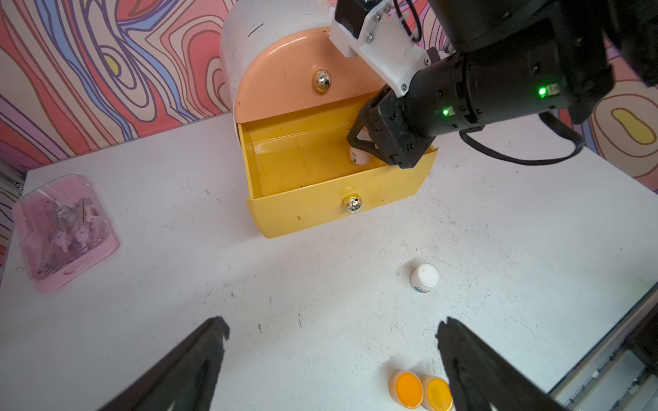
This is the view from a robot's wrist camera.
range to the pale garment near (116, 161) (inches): no pale garment in this image
orange paint cans pixel: (408, 389)
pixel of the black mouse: no black mouse in this image
table position in the image: (178, 220)
yellow drawer (x, y): (309, 213)
